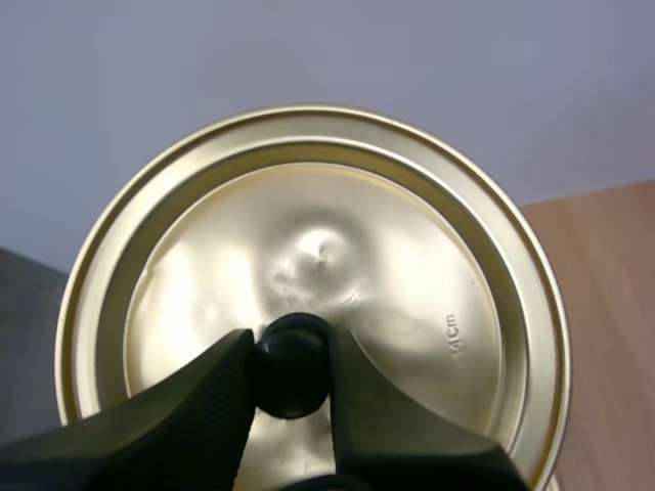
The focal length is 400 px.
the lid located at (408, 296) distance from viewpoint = 14.8 centimeters
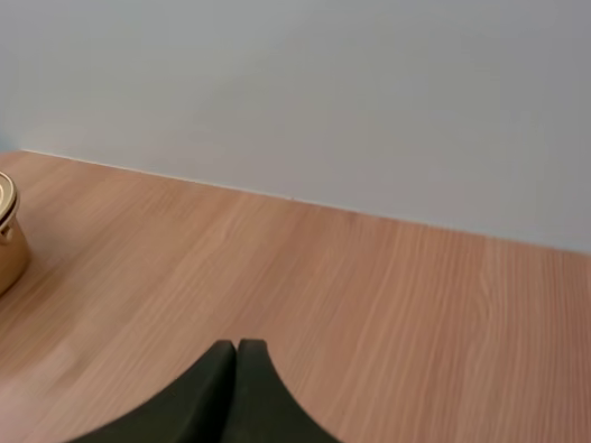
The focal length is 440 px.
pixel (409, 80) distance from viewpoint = 36.1 centimeters
